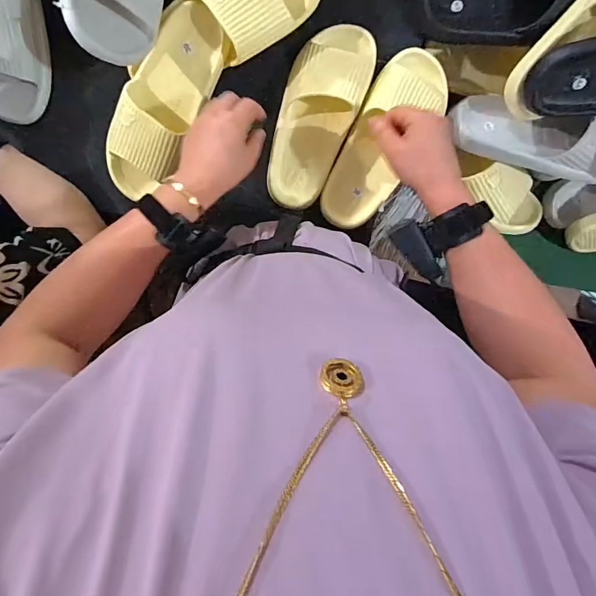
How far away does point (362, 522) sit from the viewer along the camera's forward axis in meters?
0.181

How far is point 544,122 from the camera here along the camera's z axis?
0.565 meters

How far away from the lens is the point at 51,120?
50.7 cm

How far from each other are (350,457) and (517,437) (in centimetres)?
10.0

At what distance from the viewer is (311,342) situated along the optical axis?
0.821ft

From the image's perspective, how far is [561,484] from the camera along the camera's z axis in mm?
220

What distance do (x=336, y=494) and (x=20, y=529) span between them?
131 millimetres

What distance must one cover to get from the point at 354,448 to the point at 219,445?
65 mm

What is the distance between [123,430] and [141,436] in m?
0.011

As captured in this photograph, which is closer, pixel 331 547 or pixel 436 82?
pixel 331 547

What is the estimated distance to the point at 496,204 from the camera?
592 mm

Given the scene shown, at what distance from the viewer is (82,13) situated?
0.356m

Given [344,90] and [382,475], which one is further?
[344,90]

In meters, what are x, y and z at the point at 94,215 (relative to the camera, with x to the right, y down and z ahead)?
(-0.279, -0.114, 0.520)

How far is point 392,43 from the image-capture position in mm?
525

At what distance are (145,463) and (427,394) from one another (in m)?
0.151

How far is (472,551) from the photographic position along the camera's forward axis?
18.3 cm

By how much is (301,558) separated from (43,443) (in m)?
0.130

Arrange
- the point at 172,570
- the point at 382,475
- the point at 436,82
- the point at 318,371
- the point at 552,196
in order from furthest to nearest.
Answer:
the point at 552,196, the point at 436,82, the point at 318,371, the point at 382,475, the point at 172,570

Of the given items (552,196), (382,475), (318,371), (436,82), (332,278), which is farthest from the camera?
(552,196)

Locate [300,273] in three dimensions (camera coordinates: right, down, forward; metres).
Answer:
(0.001, -0.022, 0.343)

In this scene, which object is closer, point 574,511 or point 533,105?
point 574,511

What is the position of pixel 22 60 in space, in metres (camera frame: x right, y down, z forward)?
(-0.345, -0.296, 0.451)
